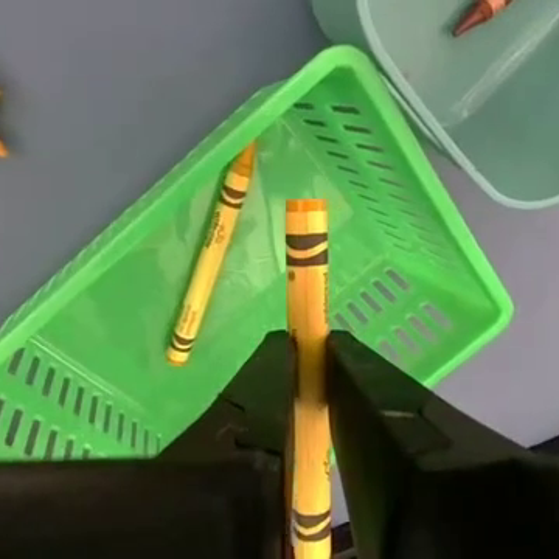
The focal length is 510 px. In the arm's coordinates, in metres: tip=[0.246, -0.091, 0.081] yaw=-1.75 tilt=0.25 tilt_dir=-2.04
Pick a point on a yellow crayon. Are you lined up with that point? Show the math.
Yellow crayon: at (305, 311)
Going straight down, the gripper lands at: (234, 231)
Offset right in the picture ≈ -0.003 m
Offset up in the picture ≈ 0.015 m, ignoring height (the point only appears below the landing spot because of the viewpoint)
Picture right, in the arm's axes = (cos(yaw), sin(yaw)) = (cos(-1.75), sin(-1.75)) = (-0.178, -0.984)
Picture up, in the arm's axes = (-sin(yaw), cos(yaw)) = (0.984, -0.178)
Move = offset right · picture right + offset up · picture up = -0.003 · (-0.178, -0.984) + 0.015 · (0.984, -0.178) = (0.015, 0.000) m
Goal = tip + move = (0.246, -0.091) + (0.015, 0.000) = (0.261, -0.091) m
Distance to move = √(0.015² + 0.000²) = 0.015 m
Lined up (within 0.02 m)? 0.015 < 0.02, so yes
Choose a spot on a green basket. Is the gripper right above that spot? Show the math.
Green basket: at (75, 365)
Going straight down, the gripper lands at: (234, 231)
Offset right in the picture ≈ -0.063 m
Offset up in the picture ≈ -0.049 m
Picture right, in the arm's axes = (cos(yaw), sin(yaw)) = (cos(-1.75), sin(-1.75)) = (-0.178, -0.984)
Picture up, in the arm's axes = (-sin(yaw), cos(yaw)) = (0.984, -0.178)
Move = offset right · picture right + offset up · picture up = -0.063 · (-0.178, -0.984) + (-0.049) · (0.984, -0.178) = (-0.037, 0.071) m
Goal = tip + move = (0.246, -0.091) + (-0.037, 0.071) = (0.209, -0.020) m
Distance to move = √((-0.037)² + 0.071²) = 0.080 m
Lined up (within 0.02 m)? 0.080 ≥ 0.02, so no
